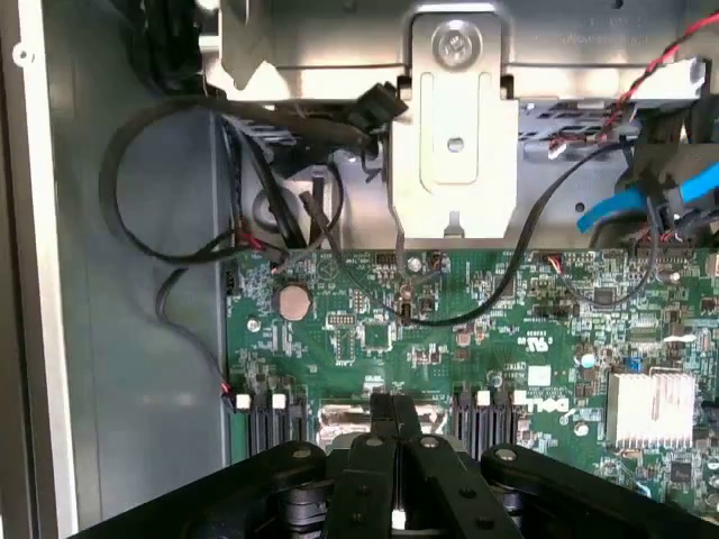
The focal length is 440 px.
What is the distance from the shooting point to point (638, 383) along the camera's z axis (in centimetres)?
25.1

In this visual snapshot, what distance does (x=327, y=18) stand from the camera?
168 millimetres

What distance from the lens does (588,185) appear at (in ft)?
0.87

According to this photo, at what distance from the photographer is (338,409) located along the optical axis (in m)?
0.27

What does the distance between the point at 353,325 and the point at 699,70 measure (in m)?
0.20

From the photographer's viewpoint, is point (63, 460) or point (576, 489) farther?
point (63, 460)

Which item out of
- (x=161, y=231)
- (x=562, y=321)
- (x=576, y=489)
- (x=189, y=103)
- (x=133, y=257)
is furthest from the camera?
(x=562, y=321)

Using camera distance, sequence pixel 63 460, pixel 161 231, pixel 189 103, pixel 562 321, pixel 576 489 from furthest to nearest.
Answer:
pixel 562 321, pixel 161 231, pixel 189 103, pixel 63 460, pixel 576 489

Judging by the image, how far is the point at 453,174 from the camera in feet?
0.56

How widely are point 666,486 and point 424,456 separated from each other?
0.26m

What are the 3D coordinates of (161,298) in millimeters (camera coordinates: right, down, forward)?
(-78, 9, 174)

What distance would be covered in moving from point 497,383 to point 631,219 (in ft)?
0.43

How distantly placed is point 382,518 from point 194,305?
173mm

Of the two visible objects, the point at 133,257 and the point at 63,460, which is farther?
the point at 133,257

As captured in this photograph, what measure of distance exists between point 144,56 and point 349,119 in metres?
0.08

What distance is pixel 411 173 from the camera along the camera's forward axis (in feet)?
0.56

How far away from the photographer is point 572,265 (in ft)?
0.84

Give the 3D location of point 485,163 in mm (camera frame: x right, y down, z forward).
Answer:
(49, -43, 171)

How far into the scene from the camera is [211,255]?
0.18 metres

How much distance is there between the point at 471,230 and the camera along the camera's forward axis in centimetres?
17.3

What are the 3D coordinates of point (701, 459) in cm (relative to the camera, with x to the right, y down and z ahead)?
(20.8, 11.2, 26.5)

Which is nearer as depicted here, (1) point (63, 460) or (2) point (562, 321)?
(1) point (63, 460)
